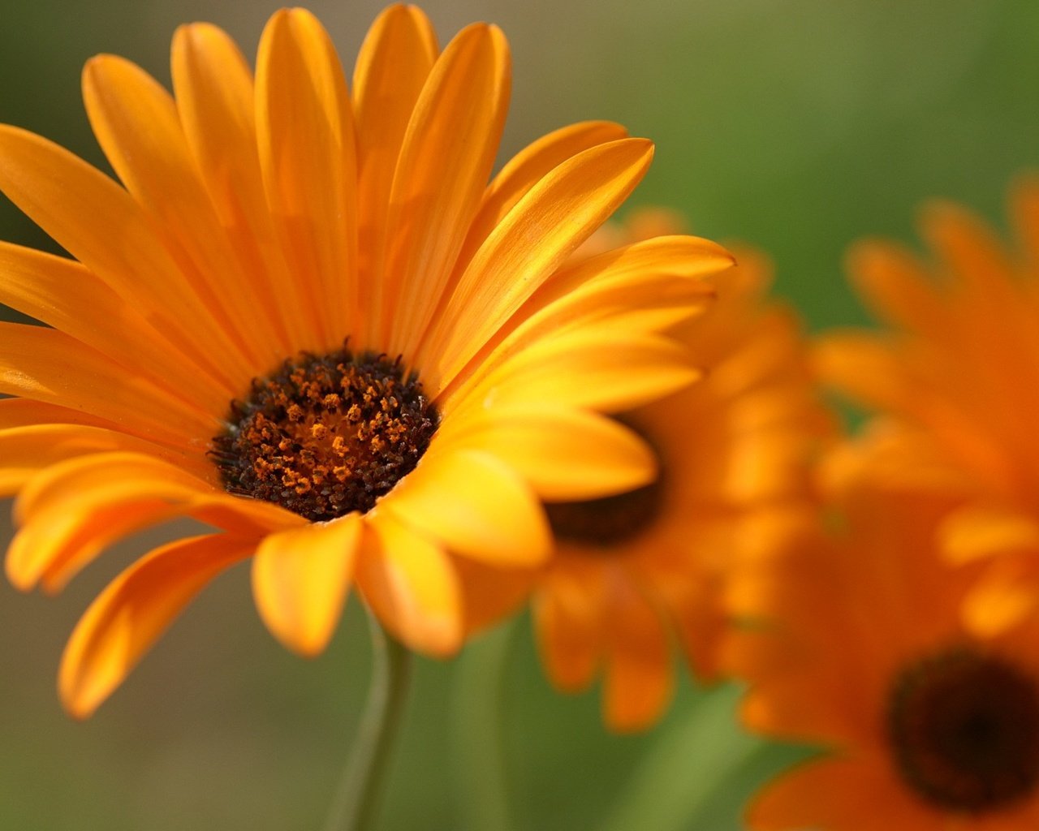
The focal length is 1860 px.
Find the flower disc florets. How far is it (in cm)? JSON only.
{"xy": [326, 433], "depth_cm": 15.0}
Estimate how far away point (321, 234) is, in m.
0.145
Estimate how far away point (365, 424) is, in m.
0.149
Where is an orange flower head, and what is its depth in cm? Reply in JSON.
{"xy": [683, 508], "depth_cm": 19.2}
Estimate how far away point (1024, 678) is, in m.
0.179
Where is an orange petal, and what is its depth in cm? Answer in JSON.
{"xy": [310, 164], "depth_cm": 14.1}
